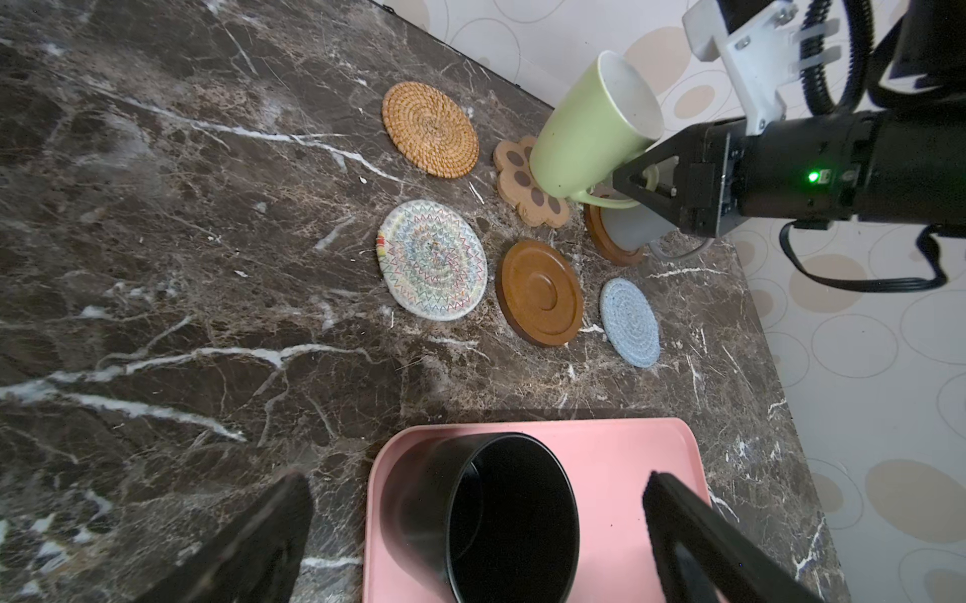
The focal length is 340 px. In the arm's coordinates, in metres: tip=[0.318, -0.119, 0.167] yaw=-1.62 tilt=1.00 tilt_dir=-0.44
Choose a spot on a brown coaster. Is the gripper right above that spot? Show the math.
Brown coaster: pixel (538, 287)
Where the gripper would land: (348, 479)
Offset right in the image ≈ 0.165 m
Offset up in the image ≈ 0.166 m
Image right, in the arm's axes = (cos(yaw), sin(yaw)) = (cos(-1.62), sin(-1.62)) = (-0.049, -0.999)
Image up, in the arm's axes = (-sin(yaw), cos(yaw)) = (0.999, -0.049)
Move = offset right · image right + offset up · image up = 0.165 · (-0.049, -0.999) + 0.166 · (0.999, -0.049) = (0.158, -0.173) m
New position = tip + move = (0.318, -0.119) + (0.158, -0.173) = (0.476, -0.292) m
Distance to move = √(0.158² + (-0.173)²) = 0.234 m
Lined up (within 0.02 m)? 0.234 ≥ 0.02, so no
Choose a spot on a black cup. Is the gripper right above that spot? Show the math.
Black cup: pixel (481, 528)
Where the gripper would land: (348, 479)
Offset right in the image ≈ 0.092 m
Offset up in the image ≈ -0.031 m
Image right, in the arm's axes = (cos(yaw), sin(yaw)) = (cos(-1.62), sin(-1.62)) = (-0.049, -0.999)
Image up, in the arm's axes = (-sin(yaw), cos(yaw)) = (0.999, -0.049)
Move = offset right · image right + offset up · image up = 0.092 · (-0.049, -0.999) + (-0.031) · (0.999, -0.049) = (-0.035, -0.090) m
New position = tip + move = (0.318, -0.119) + (-0.035, -0.090) = (0.283, -0.209) m
Distance to move = √((-0.035)² + (-0.090)²) = 0.097 m
Lined up (within 0.02 m)? 0.097 ≥ 0.02, so no
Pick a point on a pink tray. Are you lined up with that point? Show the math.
Pink tray: pixel (609, 453)
Where the gripper would land: (348, 479)
Offset right in the image ≈ 0.246 m
Offset up in the image ≈ 0.017 m
Image right, in the arm's axes = (cos(yaw), sin(yaw)) = (cos(-1.62), sin(-1.62)) = (-0.049, -0.999)
Image up, in the arm's axes = (-sin(yaw), cos(yaw)) = (0.999, -0.049)
Move = offset right · image right + offset up · image up = 0.246 · (-0.049, -0.999) + 0.017 · (0.999, -0.049) = (0.005, -0.247) m
New position = tip + move = (0.318, -0.119) + (0.005, -0.247) = (0.323, -0.366) m
Distance to move = √(0.005² + (-0.247)²) = 0.247 m
Lined up (within 0.02 m)? 0.247 ≥ 0.02, so no
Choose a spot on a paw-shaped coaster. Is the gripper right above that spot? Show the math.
Paw-shaped coaster: pixel (541, 208)
Where the gripper would land: (348, 479)
Offset right in the image ≈ 0.176 m
Offset up in the image ≈ 0.265 m
Image right, in the arm's axes = (cos(yaw), sin(yaw)) = (cos(-1.62), sin(-1.62)) = (-0.049, -0.999)
Image up, in the arm's axes = (-sin(yaw), cos(yaw)) = (0.999, -0.049)
Move = offset right · image right + offset up · image up = 0.176 · (-0.049, -0.999) + 0.265 · (0.999, -0.049) = (0.256, -0.189) m
New position = tip + move = (0.318, -0.119) + (0.256, -0.189) = (0.574, -0.308) m
Distance to move = √(0.256² + (-0.189)²) = 0.318 m
Lined up (within 0.02 m)? 0.318 ≥ 0.02, so no
